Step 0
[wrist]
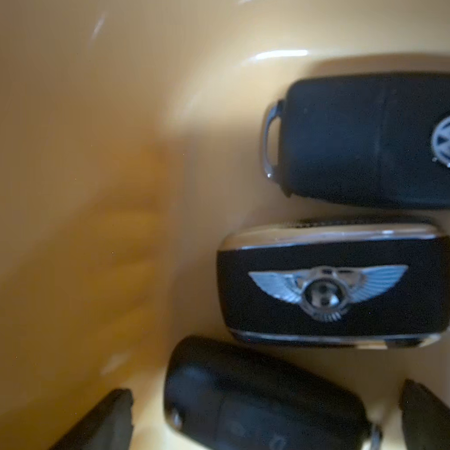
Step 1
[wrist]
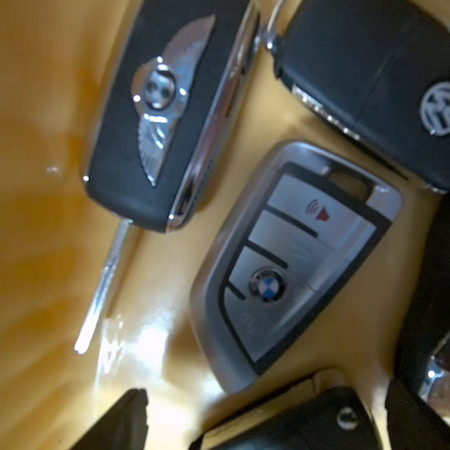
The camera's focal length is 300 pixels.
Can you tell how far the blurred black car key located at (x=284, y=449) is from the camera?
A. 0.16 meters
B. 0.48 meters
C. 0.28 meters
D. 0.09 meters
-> D. 0.09 meters
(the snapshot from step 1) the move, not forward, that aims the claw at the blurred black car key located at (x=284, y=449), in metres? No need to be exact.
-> right by 0.01 meters, then down by 0.01 meters
